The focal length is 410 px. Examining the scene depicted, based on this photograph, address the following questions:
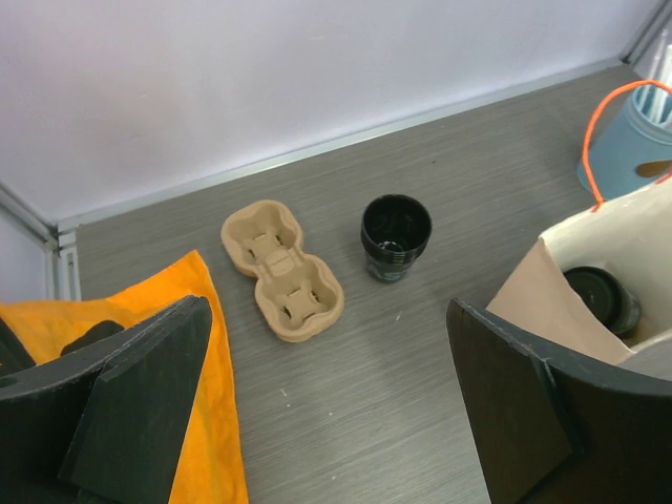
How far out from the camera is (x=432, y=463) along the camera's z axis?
0.502 m

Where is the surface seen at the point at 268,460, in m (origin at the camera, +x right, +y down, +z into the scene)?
(-0.085, 0.254, 0.506)

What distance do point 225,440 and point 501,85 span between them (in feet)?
2.634

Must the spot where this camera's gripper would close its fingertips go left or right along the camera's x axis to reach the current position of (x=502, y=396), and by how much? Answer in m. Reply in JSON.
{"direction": "right", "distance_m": 0.045}

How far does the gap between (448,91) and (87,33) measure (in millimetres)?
592

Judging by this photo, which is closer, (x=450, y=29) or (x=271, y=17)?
(x=271, y=17)

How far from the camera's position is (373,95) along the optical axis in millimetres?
720

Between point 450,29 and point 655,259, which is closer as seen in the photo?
point 655,259

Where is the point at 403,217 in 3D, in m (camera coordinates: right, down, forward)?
(0.091, -0.050, 0.566)

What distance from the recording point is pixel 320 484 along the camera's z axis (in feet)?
1.617

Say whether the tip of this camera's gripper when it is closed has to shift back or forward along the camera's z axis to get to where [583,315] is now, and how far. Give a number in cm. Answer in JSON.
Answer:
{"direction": "forward", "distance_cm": 17.8}

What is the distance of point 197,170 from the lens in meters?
0.717

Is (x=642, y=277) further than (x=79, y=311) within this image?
Yes

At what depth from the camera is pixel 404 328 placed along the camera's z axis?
0.584 m

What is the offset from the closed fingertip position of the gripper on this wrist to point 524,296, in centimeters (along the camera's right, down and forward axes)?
(18.4, 2.3, 24.6)

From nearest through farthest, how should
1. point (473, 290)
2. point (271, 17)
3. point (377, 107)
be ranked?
point (271, 17) < point (473, 290) < point (377, 107)

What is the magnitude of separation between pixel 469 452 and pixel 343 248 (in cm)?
32.8

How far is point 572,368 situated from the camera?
0.268 feet

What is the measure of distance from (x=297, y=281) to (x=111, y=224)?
0.340 m

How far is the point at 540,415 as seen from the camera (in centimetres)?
8.4

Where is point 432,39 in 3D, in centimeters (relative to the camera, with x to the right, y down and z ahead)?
(15.5, -35.0, 66.6)

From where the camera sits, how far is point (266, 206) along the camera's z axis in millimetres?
609

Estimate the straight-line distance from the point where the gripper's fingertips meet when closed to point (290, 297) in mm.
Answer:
440

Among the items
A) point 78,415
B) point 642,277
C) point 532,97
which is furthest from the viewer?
point 532,97

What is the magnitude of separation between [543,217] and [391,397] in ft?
1.262

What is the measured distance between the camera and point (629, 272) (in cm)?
51.5

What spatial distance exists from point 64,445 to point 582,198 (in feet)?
2.547
